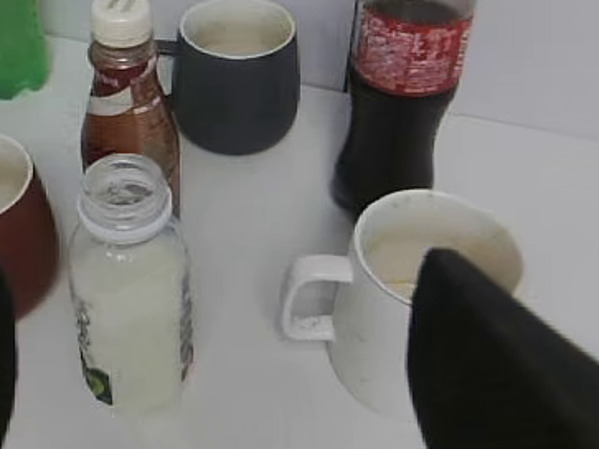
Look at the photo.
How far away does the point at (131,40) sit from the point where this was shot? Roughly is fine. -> Depth: 39 cm.
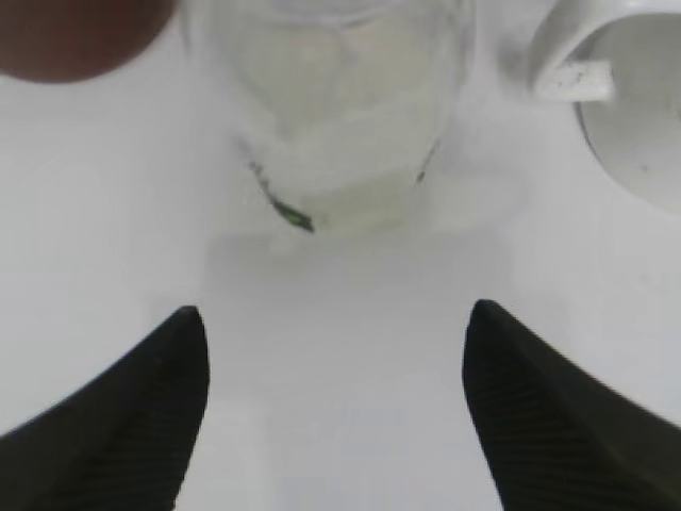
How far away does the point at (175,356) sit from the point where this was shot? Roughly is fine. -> Depth: 10 cm.
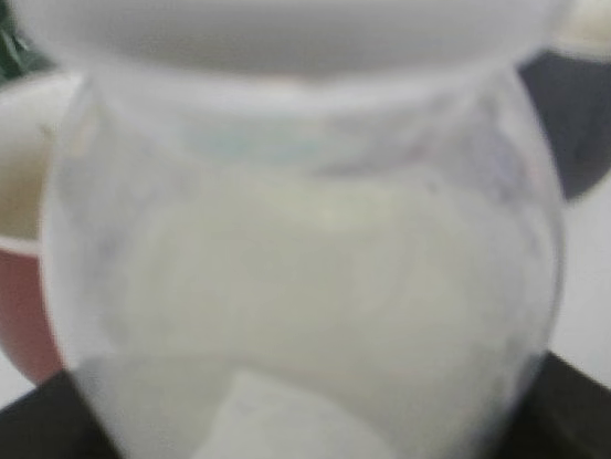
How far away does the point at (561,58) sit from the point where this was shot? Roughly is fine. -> Depth: 21 cm.
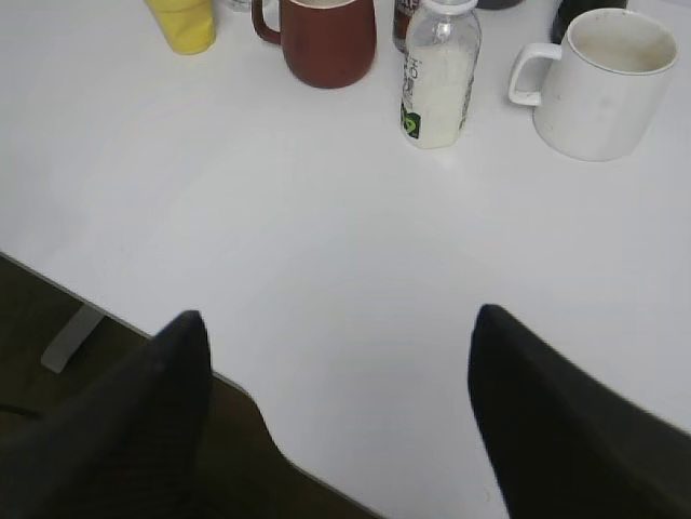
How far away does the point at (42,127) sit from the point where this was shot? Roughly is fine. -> Depth: 48 cm.
